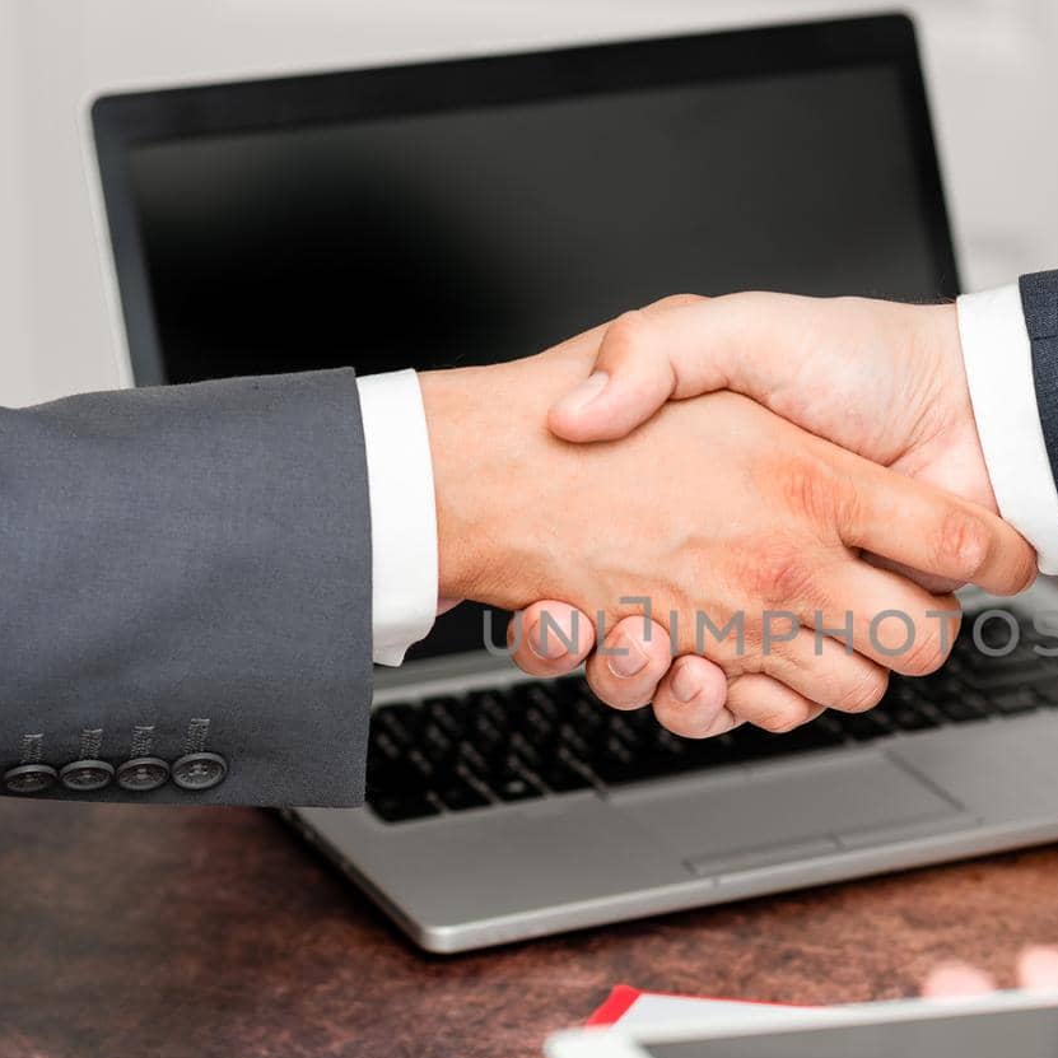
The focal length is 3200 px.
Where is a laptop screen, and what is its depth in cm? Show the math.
Location: (517, 201)
Edges: (120, 251), (933, 153)
Span in the image = √((933 − 120)² + (251 − 153)²) = 819 px
Real span ≈ 31.8 cm
Depth = focal length × real span ÷ span in the image = 3200 × 31.8 ÷ 819 = 124.2 cm
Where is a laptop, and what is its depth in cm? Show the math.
Location: (540, 271)
Edges: (306, 78), (968, 851)
Span in the image = √((968 − 306)² + (851 − 78)²) = 1018 px
Real span ≈ 38.4 cm
Depth = focal length × real span ÷ span in the image = 3200 × 38.4 ÷ 1018 = 120.7 cm
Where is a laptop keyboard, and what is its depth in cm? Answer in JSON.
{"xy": [644, 749], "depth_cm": 115.8}
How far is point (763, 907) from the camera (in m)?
1.067
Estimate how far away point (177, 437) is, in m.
1.005
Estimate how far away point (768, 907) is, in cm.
106.7
